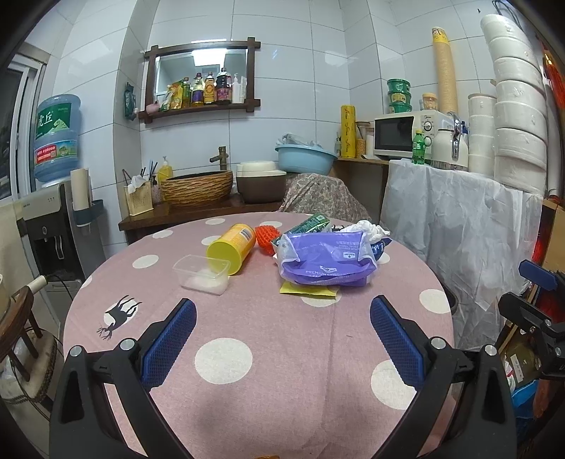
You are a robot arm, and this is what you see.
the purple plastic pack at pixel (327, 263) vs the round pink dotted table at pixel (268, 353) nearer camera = the round pink dotted table
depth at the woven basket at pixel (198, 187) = 89.3cm
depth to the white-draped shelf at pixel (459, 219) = 56.2cm
